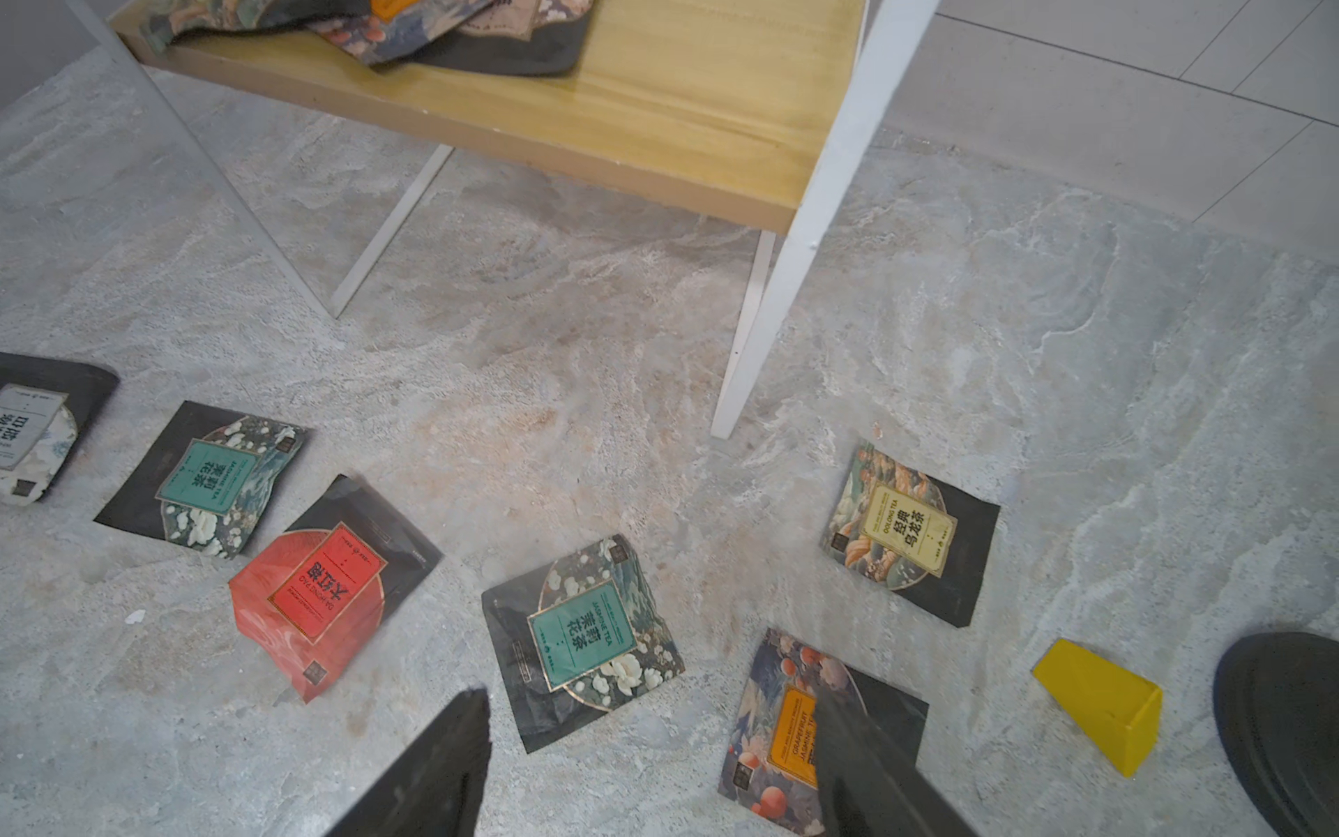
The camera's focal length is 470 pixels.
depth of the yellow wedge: 24 cm
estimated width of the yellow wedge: 4 cm
